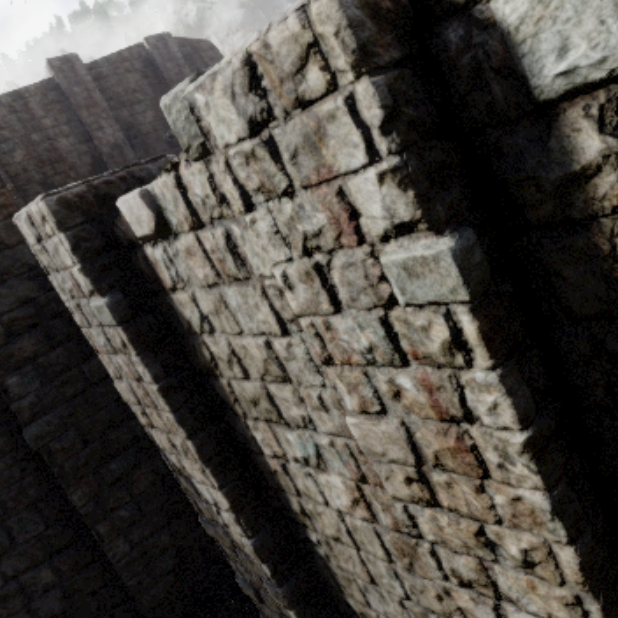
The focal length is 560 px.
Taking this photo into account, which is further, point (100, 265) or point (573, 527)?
point (100, 265)

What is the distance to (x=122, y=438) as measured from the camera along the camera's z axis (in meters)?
8.97

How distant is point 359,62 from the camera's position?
209cm

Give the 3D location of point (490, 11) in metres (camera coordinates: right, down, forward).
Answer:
(0.69, -1.13, 2.00)

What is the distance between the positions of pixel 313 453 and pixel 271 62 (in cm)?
354

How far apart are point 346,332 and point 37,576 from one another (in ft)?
26.5

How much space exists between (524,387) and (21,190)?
27.9 m

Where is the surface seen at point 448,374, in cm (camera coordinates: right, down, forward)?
(67, 31, 260)

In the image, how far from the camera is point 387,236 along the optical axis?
95.9 inches

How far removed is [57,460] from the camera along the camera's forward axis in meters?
8.70

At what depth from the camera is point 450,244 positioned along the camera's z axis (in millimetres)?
2187

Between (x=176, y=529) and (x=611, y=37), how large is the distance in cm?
929

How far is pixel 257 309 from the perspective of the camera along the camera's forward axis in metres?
4.51

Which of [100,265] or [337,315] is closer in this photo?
[337,315]

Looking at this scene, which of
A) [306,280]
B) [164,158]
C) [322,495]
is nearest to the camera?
[306,280]

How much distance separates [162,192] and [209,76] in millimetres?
1986

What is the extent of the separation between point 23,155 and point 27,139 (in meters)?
0.70

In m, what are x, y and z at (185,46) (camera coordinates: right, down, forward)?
(-5.85, -13.01, 28.70)

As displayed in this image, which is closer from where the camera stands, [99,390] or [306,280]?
[306,280]

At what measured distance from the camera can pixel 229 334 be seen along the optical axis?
5.10m

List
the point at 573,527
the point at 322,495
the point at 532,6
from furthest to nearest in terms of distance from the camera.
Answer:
the point at 322,495 > the point at 573,527 > the point at 532,6

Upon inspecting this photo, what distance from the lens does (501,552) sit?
9.87 feet

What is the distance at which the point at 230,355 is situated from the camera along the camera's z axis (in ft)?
17.4
